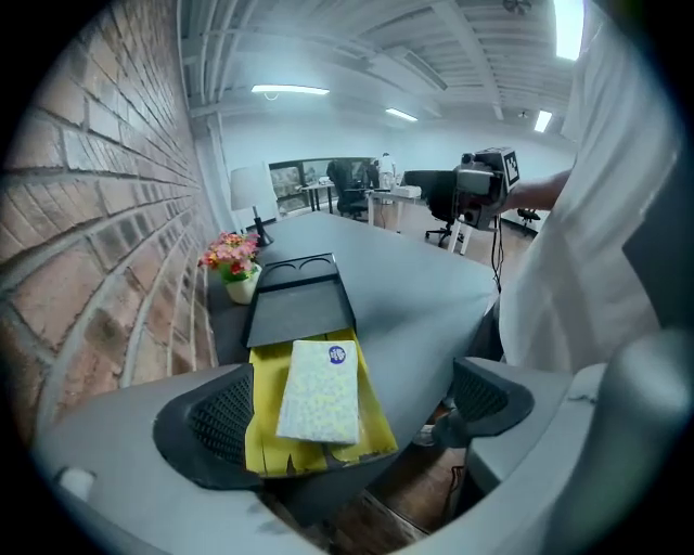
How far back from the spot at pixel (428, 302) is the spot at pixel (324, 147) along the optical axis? 3.083 meters
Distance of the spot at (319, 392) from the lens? 0.167 meters
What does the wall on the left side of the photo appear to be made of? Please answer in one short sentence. The wall appears to be made of brick.
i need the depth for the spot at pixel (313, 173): 3.745 meters
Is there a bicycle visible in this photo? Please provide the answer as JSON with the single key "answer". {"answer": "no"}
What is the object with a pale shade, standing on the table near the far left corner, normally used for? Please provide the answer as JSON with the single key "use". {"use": "providing light"}
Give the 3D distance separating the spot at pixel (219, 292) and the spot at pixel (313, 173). 4.324 meters
